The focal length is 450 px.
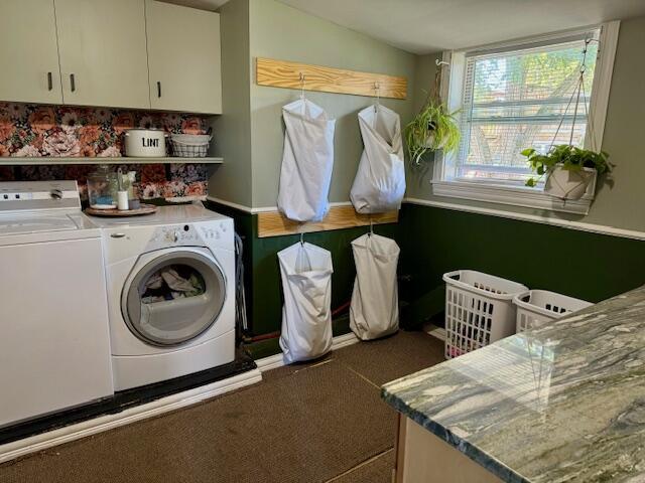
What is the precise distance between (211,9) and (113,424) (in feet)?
7.99

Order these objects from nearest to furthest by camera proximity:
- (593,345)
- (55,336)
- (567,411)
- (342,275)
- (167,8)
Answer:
(567,411)
(593,345)
(55,336)
(167,8)
(342,275)

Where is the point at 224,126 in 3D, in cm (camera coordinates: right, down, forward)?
(-64, -75, 291)

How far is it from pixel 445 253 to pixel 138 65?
7.58ft

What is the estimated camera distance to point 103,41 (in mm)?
2426

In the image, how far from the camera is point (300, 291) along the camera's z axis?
9.14 ft

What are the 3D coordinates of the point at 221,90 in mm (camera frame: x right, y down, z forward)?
(-644, -964, 2854)

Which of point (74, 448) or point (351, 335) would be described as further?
point (351, 335)

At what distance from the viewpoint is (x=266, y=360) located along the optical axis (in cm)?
284

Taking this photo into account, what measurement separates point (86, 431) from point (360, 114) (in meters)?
2.39

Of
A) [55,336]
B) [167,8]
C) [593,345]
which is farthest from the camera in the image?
[167,8]

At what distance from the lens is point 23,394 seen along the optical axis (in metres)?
2.07

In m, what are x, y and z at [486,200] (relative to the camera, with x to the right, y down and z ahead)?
(1.06, -0.26, 2.91)

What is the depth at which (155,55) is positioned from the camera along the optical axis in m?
2.59

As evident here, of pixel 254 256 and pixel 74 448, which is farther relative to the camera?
pixel 254 256

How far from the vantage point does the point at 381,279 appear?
3.14 m

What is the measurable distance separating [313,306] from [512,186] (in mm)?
1447

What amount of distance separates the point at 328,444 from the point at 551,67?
2.42 meters

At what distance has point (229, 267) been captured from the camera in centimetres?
256

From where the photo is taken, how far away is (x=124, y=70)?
252cm

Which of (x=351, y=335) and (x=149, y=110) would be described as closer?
(x=149, y=110)

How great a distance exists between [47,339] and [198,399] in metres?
0.82

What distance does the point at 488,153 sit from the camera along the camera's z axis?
9.86 feet
